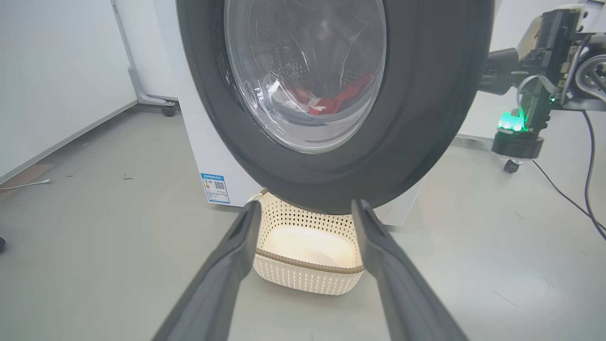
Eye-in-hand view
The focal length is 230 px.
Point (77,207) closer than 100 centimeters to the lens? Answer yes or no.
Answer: Yes
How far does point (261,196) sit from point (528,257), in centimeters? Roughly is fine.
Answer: 79 centimeters
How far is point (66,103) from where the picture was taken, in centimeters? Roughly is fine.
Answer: 83 centimeters
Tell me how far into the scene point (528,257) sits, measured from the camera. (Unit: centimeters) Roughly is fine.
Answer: 65 centimeters
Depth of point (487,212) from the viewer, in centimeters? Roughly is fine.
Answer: 79 centimeters
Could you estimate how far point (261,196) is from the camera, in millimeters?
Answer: 561 millimeters
